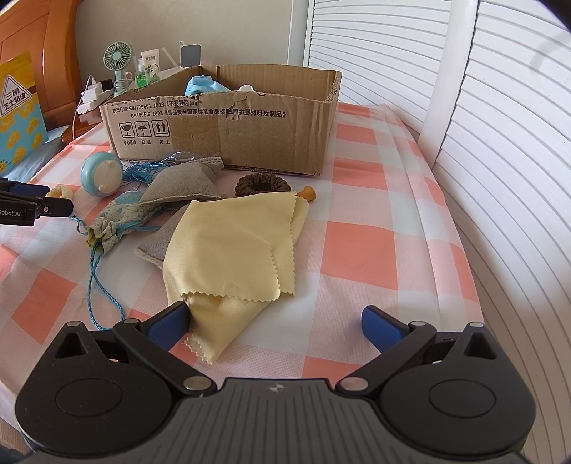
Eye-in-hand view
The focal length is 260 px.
Query: Estimate the true distance between the point at <97, 264> and the point at <430, 139>. Measure in metres.
Result: About 0.446 m.
Query: Which one is farther, camera-wise: the point at <97, 264> or the point at <430, 139>?
Result: The point at <430, 139> lies farther out.
Query: Report the point-to-point distance between the point at <280, 439> and the point at <322, 115>. Measure in metres.
Result: That's roughly 0.216 m.
Query: What's the camera depth reading for the point at <322, 115> (metres)?
Result: 0.198 m or so.
